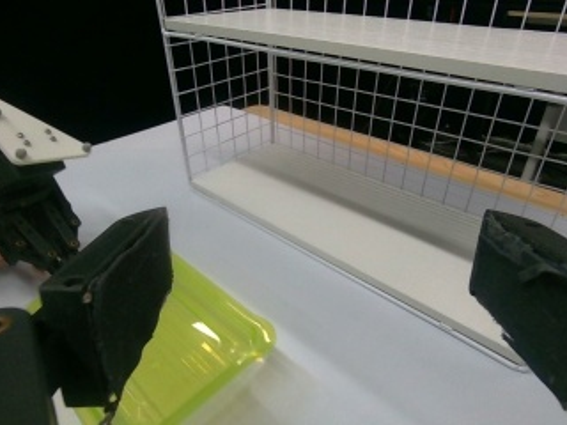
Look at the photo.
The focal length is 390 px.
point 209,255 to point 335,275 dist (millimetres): 126
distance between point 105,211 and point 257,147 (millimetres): 230
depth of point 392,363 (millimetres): 280
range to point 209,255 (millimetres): 385
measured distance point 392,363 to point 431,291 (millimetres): 76
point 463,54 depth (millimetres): 248
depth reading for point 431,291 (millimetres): 322
